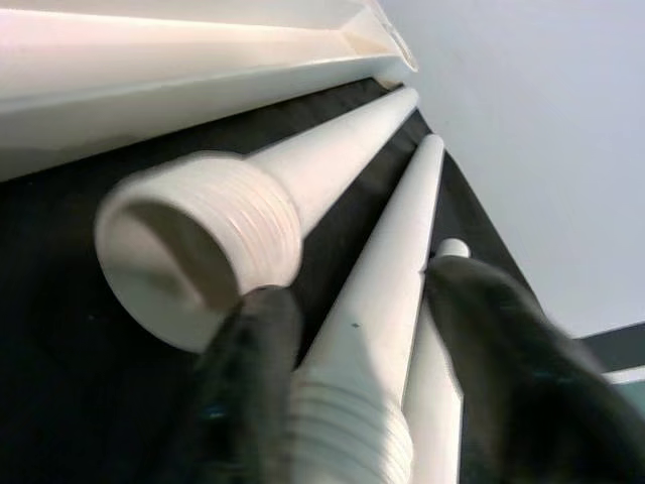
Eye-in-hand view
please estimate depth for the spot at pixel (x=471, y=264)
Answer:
9.0 cm
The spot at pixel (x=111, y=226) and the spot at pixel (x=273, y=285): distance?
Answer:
4.2 cm
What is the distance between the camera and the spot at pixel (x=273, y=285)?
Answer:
10.3 cm
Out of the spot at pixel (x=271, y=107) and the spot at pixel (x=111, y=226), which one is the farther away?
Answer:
the spot at pixel (x=271, y=107)
